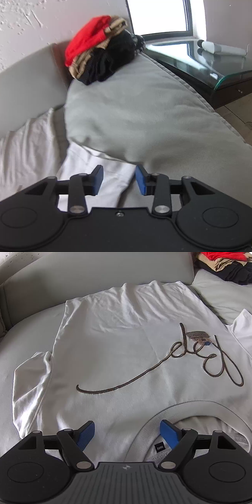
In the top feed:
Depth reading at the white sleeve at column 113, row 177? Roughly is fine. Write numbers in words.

one hundred ninety-three millimetres

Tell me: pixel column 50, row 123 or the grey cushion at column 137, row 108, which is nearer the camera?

the grey cushion at column 137, row 108

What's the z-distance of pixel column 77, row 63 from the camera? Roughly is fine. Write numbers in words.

four hundred three millimetres

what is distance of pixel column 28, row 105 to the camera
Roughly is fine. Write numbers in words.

four hundred seventy millimetres

